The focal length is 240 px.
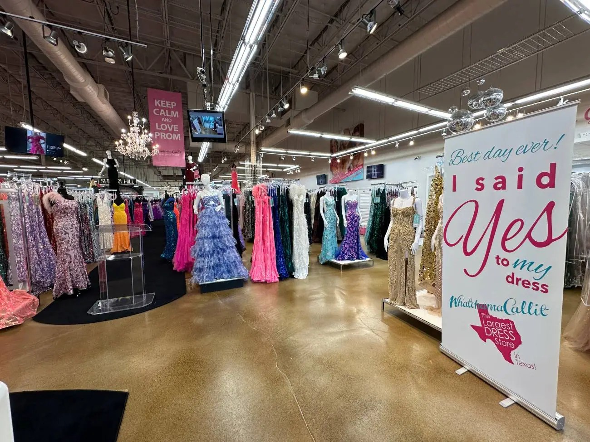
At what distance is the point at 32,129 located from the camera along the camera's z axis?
21.4 feet

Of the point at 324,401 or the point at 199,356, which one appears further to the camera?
the point at 199,356

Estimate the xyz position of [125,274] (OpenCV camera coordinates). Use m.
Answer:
(-3.08, 0.96, 4.38)

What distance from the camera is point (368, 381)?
210 cm

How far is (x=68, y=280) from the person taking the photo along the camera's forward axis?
399 centimetres

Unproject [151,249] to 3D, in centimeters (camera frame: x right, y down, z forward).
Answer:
(-487, 97, 821)

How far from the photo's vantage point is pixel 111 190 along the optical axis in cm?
738

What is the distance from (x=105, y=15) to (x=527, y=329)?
9336mm

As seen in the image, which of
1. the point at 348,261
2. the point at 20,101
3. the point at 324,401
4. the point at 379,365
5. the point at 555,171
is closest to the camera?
the point at 555,171

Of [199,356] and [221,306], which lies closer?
[199,356]

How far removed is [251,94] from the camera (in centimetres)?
939

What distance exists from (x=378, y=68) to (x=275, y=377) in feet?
20.9

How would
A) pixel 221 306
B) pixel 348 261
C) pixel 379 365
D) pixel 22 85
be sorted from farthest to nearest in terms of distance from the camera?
pixel 22 85
pixel 348 261
pixel 221 306
pixel 379 365

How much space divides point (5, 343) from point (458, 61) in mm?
10516

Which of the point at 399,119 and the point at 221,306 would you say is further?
the point at 399,119

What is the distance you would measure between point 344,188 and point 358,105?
5229mm

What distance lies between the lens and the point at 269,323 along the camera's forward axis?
3.15 m

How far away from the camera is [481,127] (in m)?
1.96

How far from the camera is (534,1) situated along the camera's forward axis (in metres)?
5.22

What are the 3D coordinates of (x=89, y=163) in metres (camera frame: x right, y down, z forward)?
(-18.22, -5.11, 21.44)

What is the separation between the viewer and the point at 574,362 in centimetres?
233

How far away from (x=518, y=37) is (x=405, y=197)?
5.91 metres

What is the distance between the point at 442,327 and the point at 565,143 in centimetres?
181
